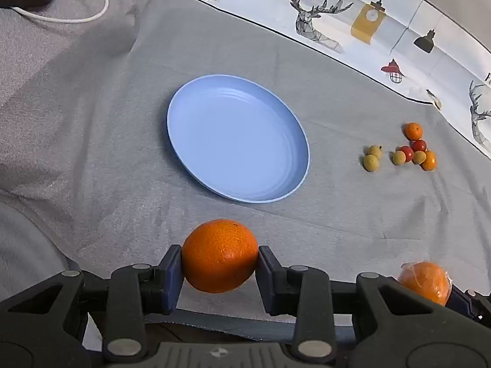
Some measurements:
Prompt: The blue plate near 236,138 or the orange near 220,252, which one is longer in real life?
Response: blue plate

Prompt: Horizontal position check: is the blue plate near 236,138 right or left of the grey cloth near 48,116 in the image?
Response: right

Prompt: Depth relative to the camera, the grey cloth near 48,116 vs the orange near 220,252: closer or farther?
Response: farther

Prompt: To get the orange near 220,252 to the blue plate near 236,138, which way does it have to go in the frame: down or up?
Response: up

Prompt: From what you can see on screen, is the grey cloth near 48,116 up or down from the orange near 220,252?
Response: up

